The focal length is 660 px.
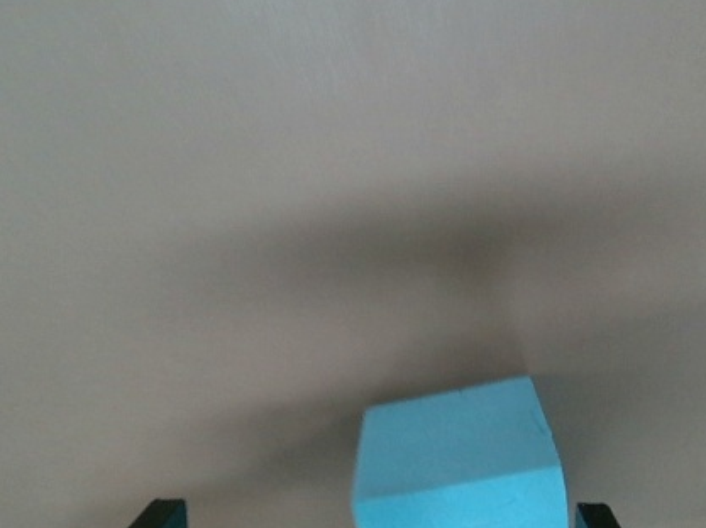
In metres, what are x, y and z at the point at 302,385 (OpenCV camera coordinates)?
(-0.018, 0.045, 0.245)

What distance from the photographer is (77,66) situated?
22.3 centimetres

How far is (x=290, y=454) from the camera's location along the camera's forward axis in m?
0.254

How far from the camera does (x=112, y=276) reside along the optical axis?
0.791 feet

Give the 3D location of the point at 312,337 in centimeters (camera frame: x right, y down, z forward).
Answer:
(-1.4, 2.7, 23.9)

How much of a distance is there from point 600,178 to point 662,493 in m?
0.127

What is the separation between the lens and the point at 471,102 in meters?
0.211

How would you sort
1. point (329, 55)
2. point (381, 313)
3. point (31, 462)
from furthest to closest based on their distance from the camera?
point (31, 462), point (381, 313), point (329, 55)

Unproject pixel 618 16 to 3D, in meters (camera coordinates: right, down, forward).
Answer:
(0.084, -0.078, 0.199)

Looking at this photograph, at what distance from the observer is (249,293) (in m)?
0.237

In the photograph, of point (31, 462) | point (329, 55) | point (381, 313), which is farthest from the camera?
point (31, 462)

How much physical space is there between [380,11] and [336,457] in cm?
16.1

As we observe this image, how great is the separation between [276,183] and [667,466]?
180mm

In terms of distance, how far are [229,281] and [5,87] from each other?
0.312 feet

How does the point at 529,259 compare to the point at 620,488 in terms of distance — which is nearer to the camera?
the point at 529,259

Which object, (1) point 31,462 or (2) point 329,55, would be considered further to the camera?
(1) point 31,462

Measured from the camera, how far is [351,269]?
231mm

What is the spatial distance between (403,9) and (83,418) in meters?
0.189

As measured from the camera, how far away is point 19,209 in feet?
0.780

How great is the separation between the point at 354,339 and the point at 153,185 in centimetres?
8.7

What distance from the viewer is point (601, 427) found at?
237 mm

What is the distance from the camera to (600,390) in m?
0.233

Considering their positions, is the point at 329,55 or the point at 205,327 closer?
the point at 329,55
